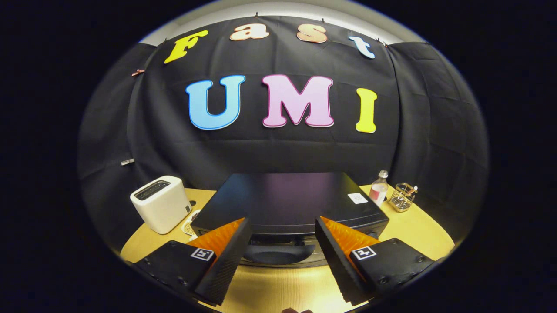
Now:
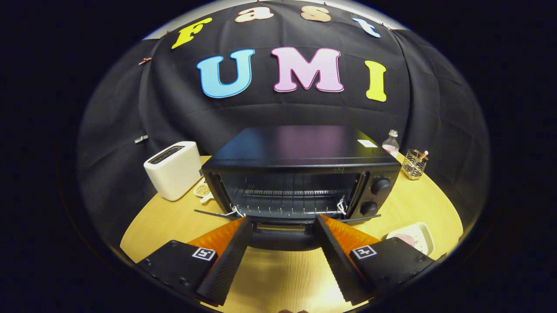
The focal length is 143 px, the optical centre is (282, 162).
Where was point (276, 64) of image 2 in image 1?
[266, 95]
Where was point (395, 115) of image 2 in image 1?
[384, 146]
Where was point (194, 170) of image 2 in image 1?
[181, 207]
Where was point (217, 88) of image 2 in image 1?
[205, 118]
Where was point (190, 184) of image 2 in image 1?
[178, 220]
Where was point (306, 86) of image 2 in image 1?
[296, 121]
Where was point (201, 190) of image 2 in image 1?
[189, 228]
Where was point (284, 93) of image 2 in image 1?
[273, 128]
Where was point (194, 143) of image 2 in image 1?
[180, 180]
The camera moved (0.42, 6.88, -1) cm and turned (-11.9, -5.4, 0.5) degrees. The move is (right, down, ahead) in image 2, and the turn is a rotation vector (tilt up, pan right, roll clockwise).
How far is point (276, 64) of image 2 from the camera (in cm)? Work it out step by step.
In image 1: (266, 95)
Lens distortion: too large to triangulate
Estimated depth ≈ 54.6 cm
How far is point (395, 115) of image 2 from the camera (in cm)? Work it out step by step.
In image 1: (384, 146)
Lens distortion: too large to triangulate
Estimated depth ≈ 65.9 cm
